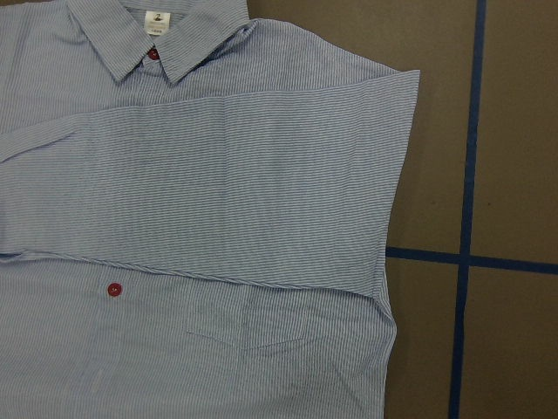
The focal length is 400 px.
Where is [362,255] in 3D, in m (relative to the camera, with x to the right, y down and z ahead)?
(0.077, 0.044, 0.378)

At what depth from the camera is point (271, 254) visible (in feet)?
1.258

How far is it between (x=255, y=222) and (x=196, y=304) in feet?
0.314

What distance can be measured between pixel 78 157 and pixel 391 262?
0.326m

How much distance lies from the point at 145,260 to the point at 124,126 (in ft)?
0.442

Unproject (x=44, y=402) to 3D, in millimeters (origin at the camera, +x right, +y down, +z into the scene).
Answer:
(-217, 179, 369)

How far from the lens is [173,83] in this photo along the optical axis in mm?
404

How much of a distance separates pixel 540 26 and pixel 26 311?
58.8 centimetres

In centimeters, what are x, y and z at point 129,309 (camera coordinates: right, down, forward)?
(-14.3, 9.6, 38.2)

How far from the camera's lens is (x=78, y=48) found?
1.352ft

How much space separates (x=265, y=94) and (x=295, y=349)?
24.9cm

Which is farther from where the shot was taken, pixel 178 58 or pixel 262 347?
pixel 178 58

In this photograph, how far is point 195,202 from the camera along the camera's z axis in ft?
1.289

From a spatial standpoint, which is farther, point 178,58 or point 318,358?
point 178,58

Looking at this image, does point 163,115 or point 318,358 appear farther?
point 163,115

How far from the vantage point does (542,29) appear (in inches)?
16.39

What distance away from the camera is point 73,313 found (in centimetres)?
38.3

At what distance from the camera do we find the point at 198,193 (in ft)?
1.294

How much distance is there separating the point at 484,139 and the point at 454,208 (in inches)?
3.03

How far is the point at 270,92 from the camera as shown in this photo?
15.94 inches

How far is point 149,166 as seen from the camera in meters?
0.397
